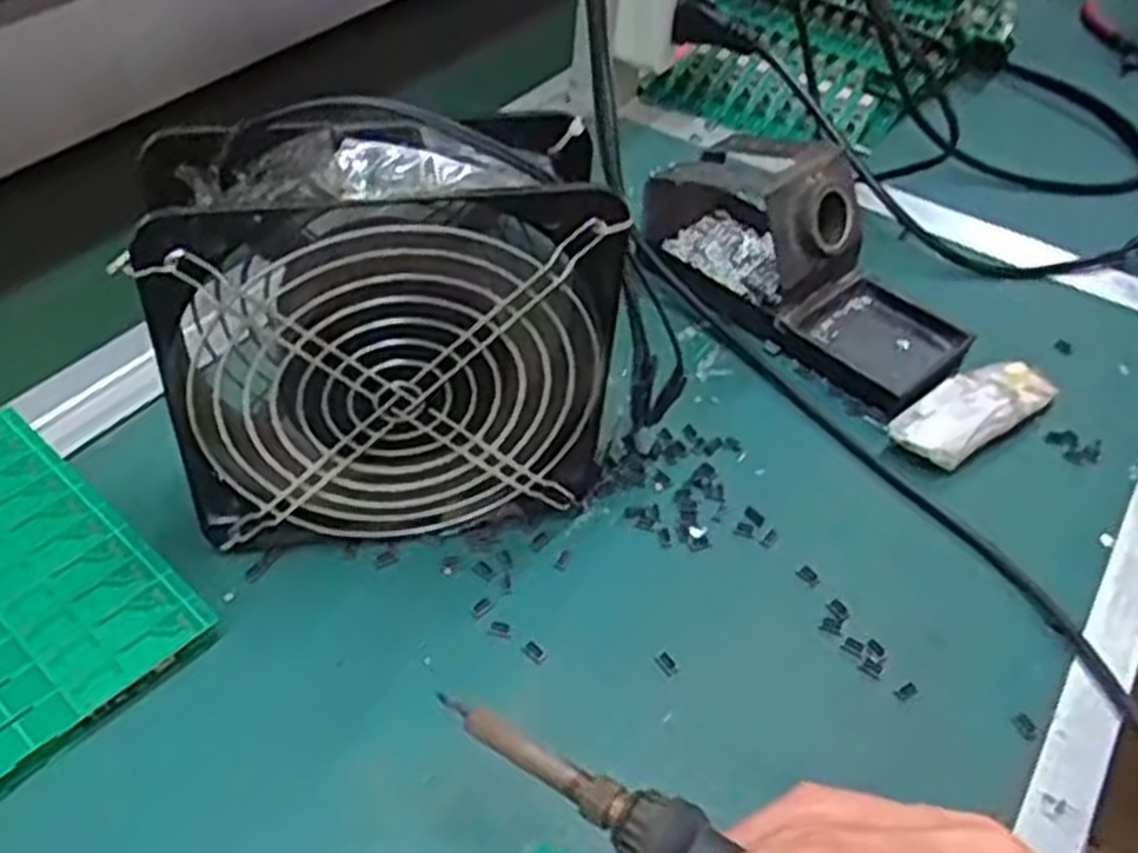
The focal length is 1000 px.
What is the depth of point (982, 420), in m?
0.432
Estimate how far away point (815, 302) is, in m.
0.444
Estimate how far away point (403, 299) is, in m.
0.327
